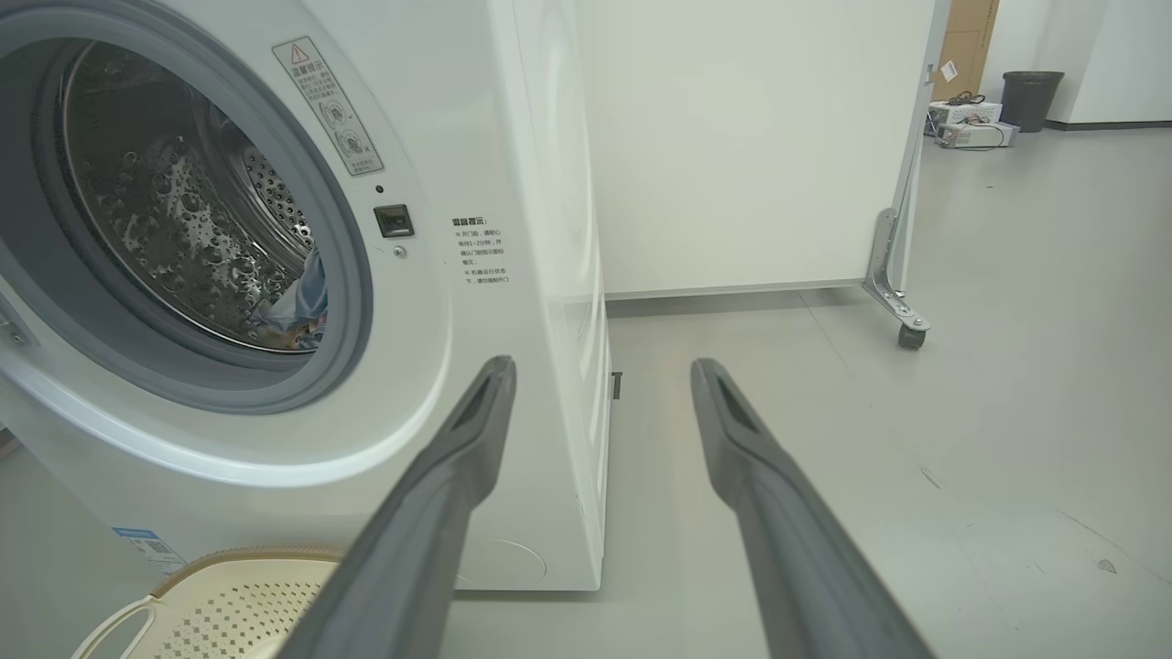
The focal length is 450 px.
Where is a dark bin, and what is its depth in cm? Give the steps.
Position in the image: (1031, 85)
Edge pixels: (1001, 100), (1051, 102)
Size in the image = √((1051 − 1001)² + (102 − 100)²) = 50 px
Actual size ≈ 23.8 cm
Distance = focal length × actual size / size in the image = 450 × 23.8 / 50 = 214.2 cm
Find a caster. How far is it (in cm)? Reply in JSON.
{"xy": [913, 337], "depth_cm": 81.1}
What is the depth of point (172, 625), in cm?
41.9
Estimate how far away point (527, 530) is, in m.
0.429
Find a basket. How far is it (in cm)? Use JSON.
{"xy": [225, 607], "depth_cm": 45.9}
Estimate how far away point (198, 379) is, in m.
0.389
